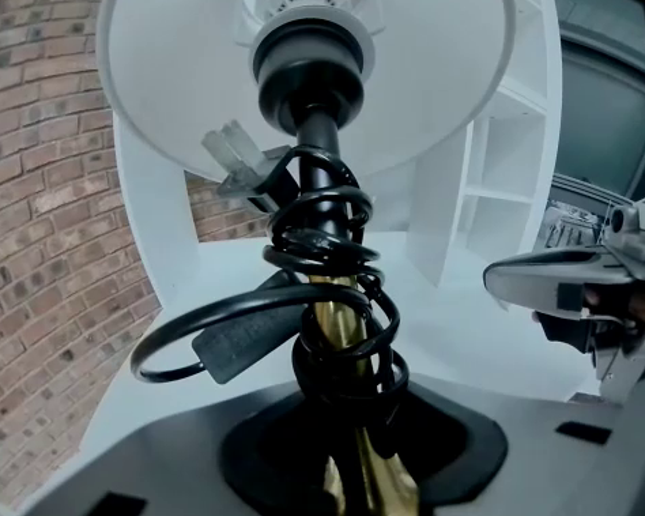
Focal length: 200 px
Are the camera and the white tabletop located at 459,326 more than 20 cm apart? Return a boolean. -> True
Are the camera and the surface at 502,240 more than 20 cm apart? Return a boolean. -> True
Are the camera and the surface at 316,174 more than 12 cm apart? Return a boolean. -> False
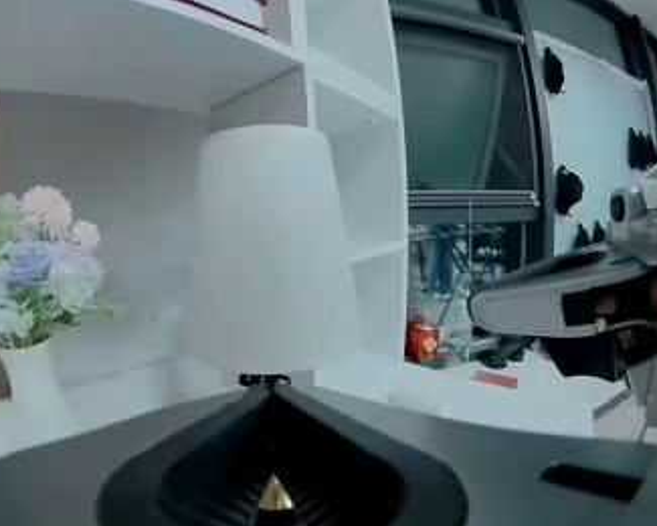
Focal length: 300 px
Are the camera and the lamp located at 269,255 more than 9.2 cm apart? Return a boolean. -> True
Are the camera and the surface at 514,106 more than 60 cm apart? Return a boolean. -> True
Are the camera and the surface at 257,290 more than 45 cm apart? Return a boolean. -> False
